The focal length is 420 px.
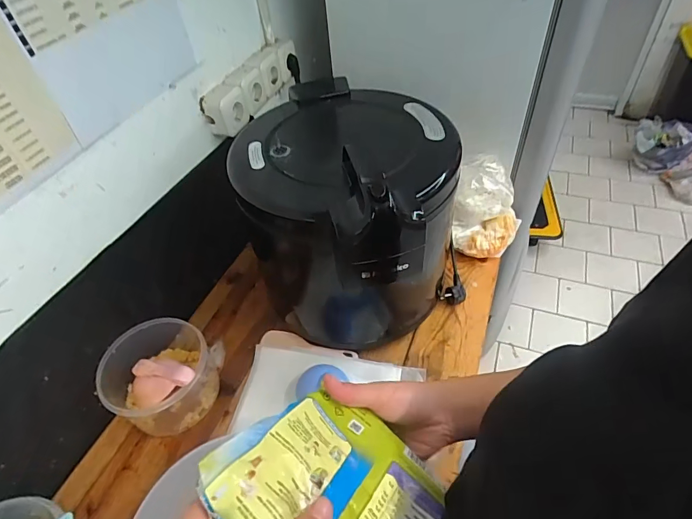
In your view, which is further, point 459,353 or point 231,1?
point 231,1

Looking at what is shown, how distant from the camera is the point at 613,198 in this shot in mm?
1929

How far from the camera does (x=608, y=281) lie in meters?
1.73

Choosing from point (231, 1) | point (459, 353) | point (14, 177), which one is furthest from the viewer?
point (231, 1)

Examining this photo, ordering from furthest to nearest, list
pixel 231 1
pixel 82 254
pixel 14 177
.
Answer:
pixel 231 1 > pixel 82 254 > pixel 14 177

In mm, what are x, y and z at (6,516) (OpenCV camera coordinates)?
(-472, 358, 581)

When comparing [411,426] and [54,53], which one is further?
[54,53]

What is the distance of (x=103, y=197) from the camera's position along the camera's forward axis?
66.2 cm

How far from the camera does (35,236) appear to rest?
56.7 cm

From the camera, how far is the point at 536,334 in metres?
1.59

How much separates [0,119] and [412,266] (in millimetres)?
540

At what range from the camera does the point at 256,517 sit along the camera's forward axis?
22.1 centimetres

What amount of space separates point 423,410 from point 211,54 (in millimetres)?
923

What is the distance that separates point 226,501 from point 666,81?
2869mm

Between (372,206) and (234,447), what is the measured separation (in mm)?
332

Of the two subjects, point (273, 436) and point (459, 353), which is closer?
point (273, 436)

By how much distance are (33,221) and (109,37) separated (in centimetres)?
29.3

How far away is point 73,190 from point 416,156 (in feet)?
1.67

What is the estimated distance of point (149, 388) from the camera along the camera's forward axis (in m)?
0.70

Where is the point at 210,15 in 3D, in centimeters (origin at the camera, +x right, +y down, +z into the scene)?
(-28.6, -51.3, 88.1)

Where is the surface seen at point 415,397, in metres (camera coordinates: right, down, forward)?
(0.058, 0.116, 0.350)

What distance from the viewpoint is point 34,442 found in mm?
637

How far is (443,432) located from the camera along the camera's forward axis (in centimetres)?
35.3
